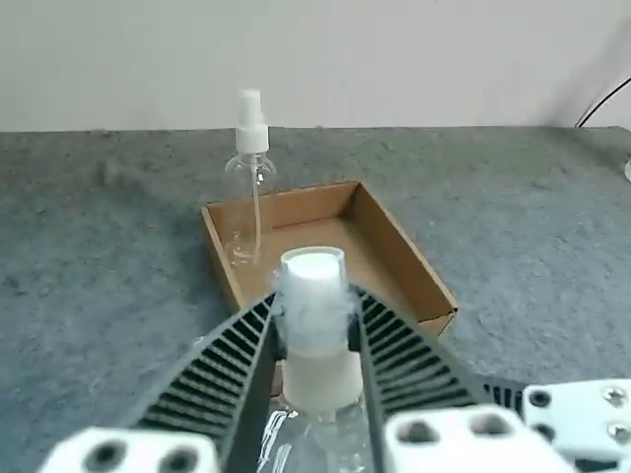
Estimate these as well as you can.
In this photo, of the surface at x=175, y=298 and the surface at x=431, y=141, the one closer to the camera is the surface at x=175, y=298.
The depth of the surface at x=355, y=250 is 444mm.
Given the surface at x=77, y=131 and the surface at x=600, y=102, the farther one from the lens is the surface at x=600, y=102.
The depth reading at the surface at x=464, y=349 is 387mm.
